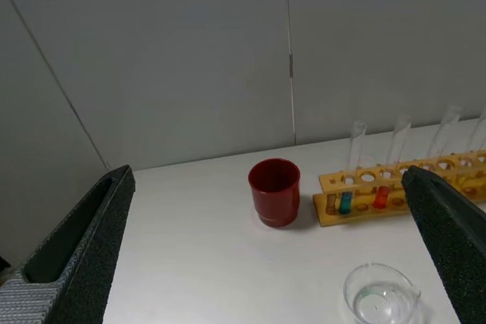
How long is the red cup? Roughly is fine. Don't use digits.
One hundred twelve millimetres

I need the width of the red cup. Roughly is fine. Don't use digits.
Seventy-two millimetres

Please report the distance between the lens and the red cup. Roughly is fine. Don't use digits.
Five hundred eighty-six millimetres

